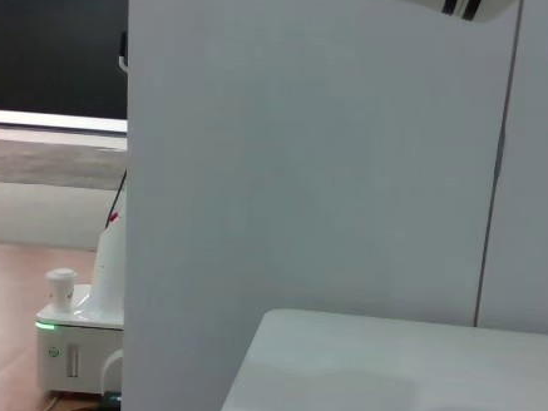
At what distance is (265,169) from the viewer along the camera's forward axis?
0.776 meters

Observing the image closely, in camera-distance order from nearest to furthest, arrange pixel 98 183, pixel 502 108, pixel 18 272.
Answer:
pixel 502 108 < pixel 18 272 < pixel 98 183

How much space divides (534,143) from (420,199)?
120mm

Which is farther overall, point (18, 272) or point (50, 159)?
point (50, 159)

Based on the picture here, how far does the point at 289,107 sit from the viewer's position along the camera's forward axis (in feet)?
2.497

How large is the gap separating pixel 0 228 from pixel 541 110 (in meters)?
3.474

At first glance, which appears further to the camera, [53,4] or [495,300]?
[53,4]

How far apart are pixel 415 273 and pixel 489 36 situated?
242mm

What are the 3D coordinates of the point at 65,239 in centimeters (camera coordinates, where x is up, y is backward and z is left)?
(-16.9, -372.5, 101.0)

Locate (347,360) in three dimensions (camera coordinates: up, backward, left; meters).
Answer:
(-0.134, -0.651, -0.064)

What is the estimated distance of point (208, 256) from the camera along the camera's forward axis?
0.801m

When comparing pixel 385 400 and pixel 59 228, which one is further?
pixel 59 228

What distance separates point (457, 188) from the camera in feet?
2.474

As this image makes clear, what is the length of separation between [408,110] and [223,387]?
355 millimetres

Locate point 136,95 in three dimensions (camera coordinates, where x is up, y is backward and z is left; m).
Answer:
(0.111, -0.781, 0.139)

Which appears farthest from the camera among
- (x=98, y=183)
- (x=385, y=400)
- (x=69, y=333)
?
(x=98, y=183)

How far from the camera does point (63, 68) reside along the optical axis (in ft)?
15.480

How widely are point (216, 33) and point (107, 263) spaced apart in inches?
53.70

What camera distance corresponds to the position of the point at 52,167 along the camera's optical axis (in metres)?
4.712

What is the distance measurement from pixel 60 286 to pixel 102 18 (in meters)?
2.947

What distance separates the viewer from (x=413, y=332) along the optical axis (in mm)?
738

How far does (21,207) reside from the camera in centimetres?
410.0

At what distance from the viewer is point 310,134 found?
0.763 metres
